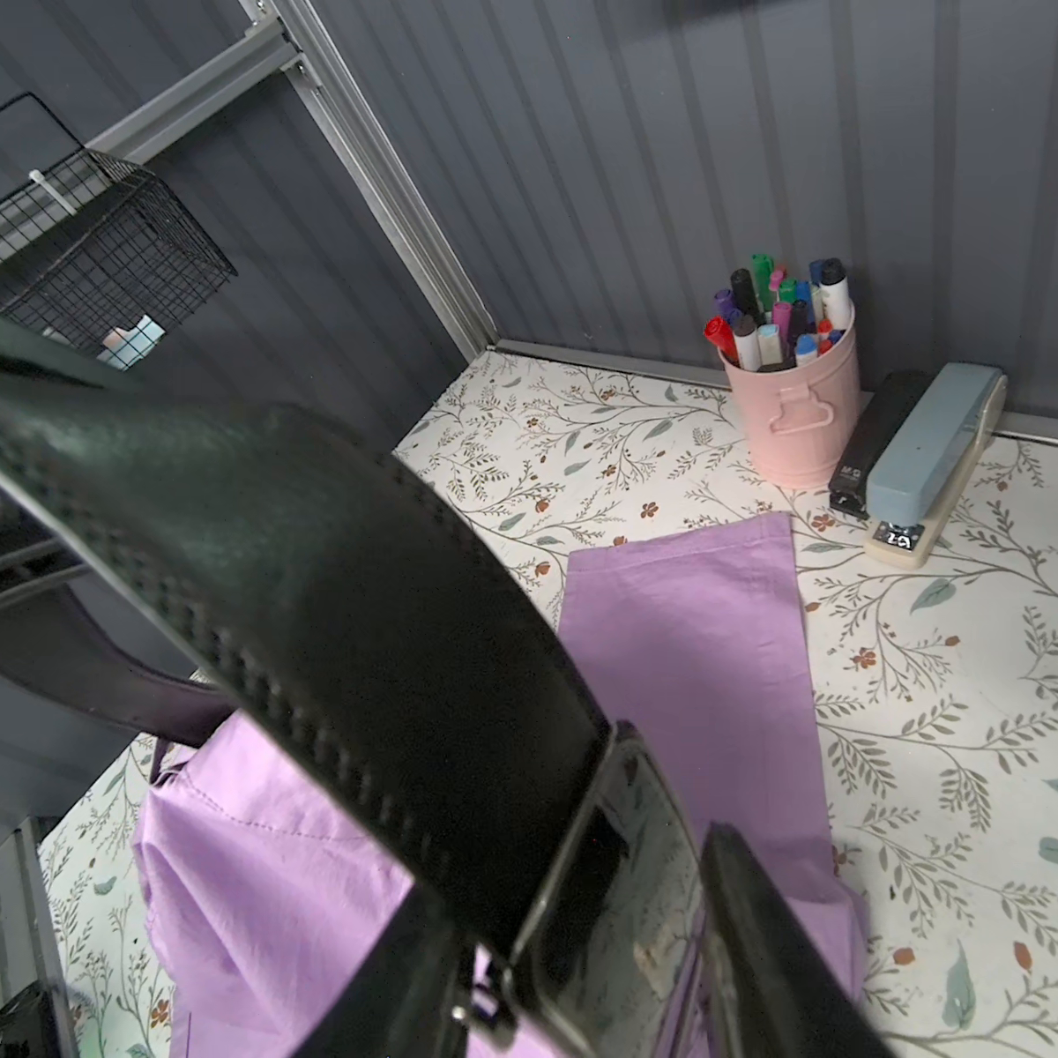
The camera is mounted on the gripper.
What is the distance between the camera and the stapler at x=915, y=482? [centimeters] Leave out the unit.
36.4
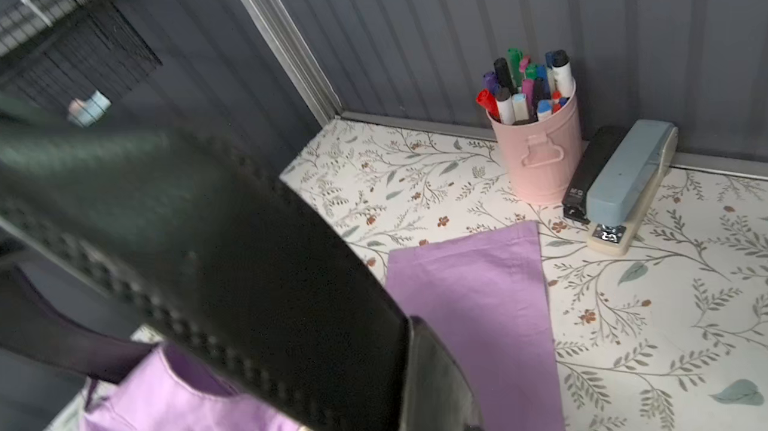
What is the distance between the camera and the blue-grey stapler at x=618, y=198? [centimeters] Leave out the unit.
36.7
